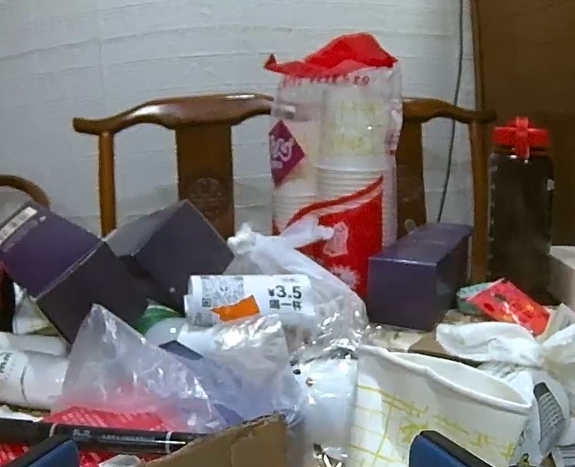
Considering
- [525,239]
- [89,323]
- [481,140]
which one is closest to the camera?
[89,323]

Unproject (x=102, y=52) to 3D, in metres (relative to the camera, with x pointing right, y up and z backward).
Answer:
(-0.462, 0.480, -1.254)

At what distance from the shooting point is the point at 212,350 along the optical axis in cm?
28.5

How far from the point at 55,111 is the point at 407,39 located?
3.167 ft

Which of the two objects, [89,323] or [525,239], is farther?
[525,239]

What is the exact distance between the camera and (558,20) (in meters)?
1.017

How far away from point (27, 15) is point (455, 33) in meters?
1.172

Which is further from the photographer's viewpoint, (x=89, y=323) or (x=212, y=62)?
(x=212, y=62)

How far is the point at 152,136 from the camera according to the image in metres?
1.309

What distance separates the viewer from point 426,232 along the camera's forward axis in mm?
513

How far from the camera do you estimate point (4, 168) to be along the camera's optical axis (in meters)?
1.306

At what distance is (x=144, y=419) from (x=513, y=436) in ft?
0.477

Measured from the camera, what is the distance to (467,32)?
54.50 inches

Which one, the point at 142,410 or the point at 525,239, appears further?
the point at 525,239

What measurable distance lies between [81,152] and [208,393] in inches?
48.77

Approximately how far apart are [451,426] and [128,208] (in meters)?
1.269

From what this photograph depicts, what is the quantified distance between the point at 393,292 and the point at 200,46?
1048 millimetres

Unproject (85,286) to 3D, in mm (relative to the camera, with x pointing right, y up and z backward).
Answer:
(-117, -29, -291)

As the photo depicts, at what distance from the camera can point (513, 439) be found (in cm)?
15.2

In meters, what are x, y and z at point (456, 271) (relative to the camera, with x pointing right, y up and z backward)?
(0.155, -0.032, -0.466)

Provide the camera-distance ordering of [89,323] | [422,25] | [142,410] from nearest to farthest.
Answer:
[142,410], [89,323], [422,25]

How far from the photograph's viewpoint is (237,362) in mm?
255

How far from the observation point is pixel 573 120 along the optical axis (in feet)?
3.382
